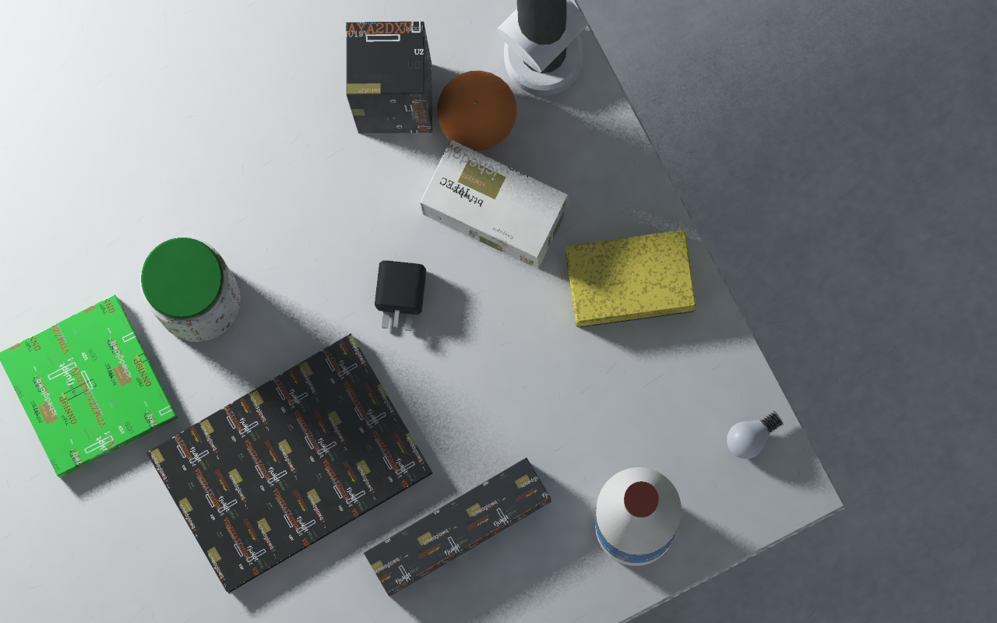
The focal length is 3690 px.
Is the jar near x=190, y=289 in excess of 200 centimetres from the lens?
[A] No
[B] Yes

[B]

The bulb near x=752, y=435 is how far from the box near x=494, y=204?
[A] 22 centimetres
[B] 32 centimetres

[B]

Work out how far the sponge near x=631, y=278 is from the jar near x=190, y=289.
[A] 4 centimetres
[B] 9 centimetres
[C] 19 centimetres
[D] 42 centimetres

[D]

